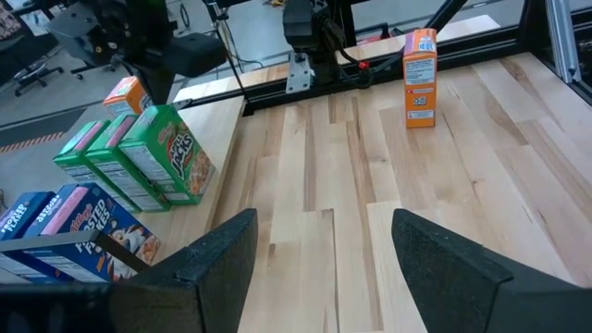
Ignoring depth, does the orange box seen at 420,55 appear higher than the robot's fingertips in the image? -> yes
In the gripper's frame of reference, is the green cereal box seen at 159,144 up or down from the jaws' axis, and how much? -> down: 3.8 centimetres
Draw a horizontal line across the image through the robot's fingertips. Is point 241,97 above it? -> yes
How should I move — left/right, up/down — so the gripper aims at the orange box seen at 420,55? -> right: 14.7 centimetres; up: 6.3 centimetres
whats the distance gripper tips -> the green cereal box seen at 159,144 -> 30.5 centimetres
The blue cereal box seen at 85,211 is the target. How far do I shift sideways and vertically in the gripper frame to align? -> left: 22.0 centimetres; down: 8.3 centimetres
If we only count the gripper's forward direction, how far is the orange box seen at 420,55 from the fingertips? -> 32.0 centimetres
